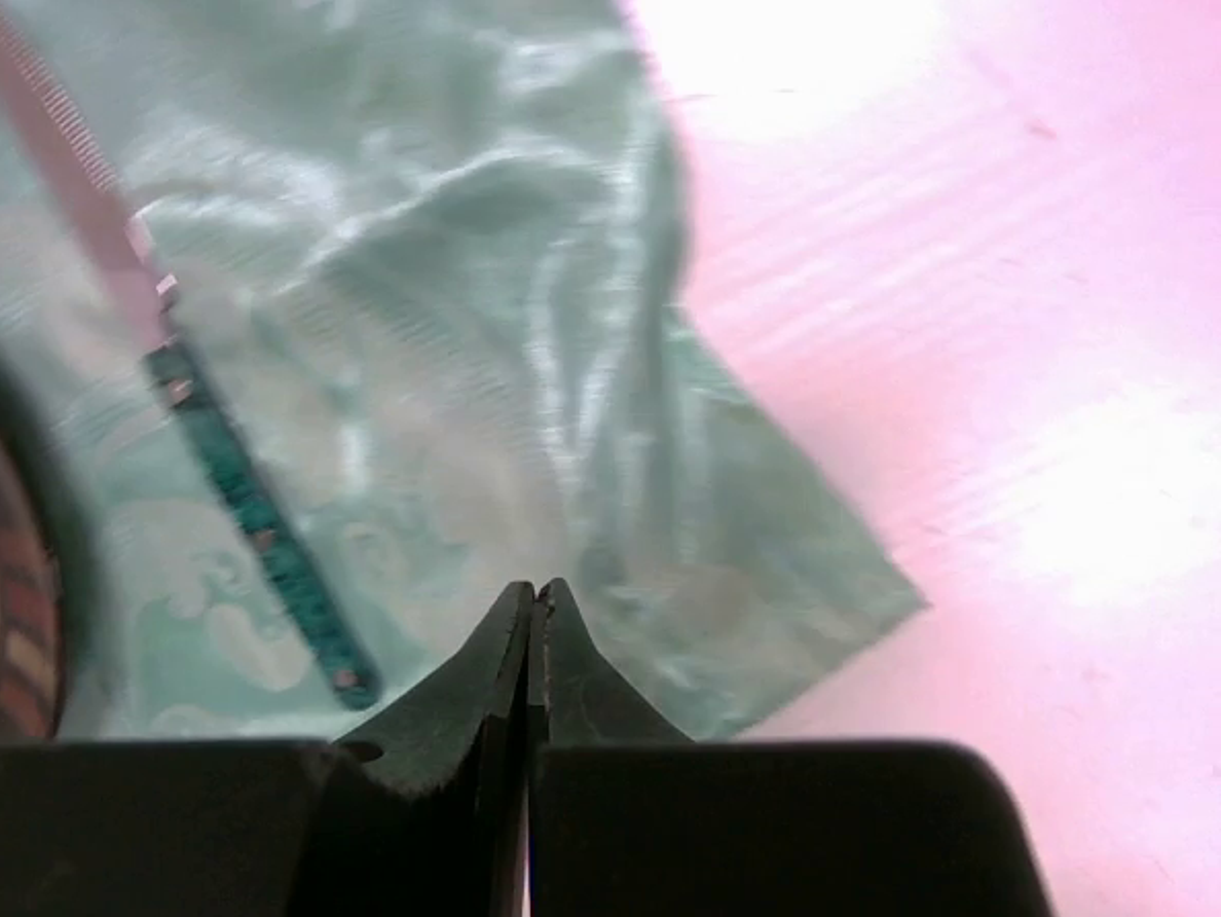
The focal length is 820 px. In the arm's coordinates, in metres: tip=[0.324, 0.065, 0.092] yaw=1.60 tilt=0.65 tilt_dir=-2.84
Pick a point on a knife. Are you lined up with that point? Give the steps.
Knife: at (167, 367)
Going straight down, the gripper lands at: (597, 511)
Error right in the image ≈ -0.116 m
Error up in the image ≈ 0.036 m
Image right, in the arm's axes = (cos(yaw), sin(yaw)) = (cos(1.60), sin(1.60)) = (-0.029, 1.000)
Image up, in the arm's axes = (-sin(yaw), cos(yaw)) = (-1.000, -0.029)
Move = error right * image right + error up * image up = -0.116 * (-0.029, 1.000) + 0.036 * (-1.000, -0.029) = (-0.033, -0.117) m
Target = tip + move = (0.324, 0.065) + (-0.033, -0.117) = (0.291, -0.052) m
Distance to move = sqrt((-0.033)^2 + (-0.117)^2) = 0.122 m
Lined up (within 0.02 m)? 0.122 >= 0.02, so no
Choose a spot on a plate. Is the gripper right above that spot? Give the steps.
Plate: at (9, 574)
Going straight down, the gripper lands at: (597, 511)
Error right in the image ≈ -0.170 m
Error up in the image ≈ -0.022 m
Image right, in the arm's axes = (cos(yaw), sin(yaw)) = (cos(1.60), sin(1.60)) = (-0.029, 1.000)
Image up, in the arm's axes = (-sin(yaw), cos(yaw)) = (-1.000, -0.029)
Move = error right * image right + error up * image up = -0.170 * (-0.029, 1.000) + (-0.022) * (-1.000, -0.029) = (0.027, -0.169) m
Target = tip + move = (0.324, 0.065) + (0.027, -0.169) = (0.351, -0.104) m
Distance to move = sqrt(0.027^2 + (-0.169)^2) = 0.171 m
Lined up (within 0.02 m)? 0.171 >= 0.02, so no
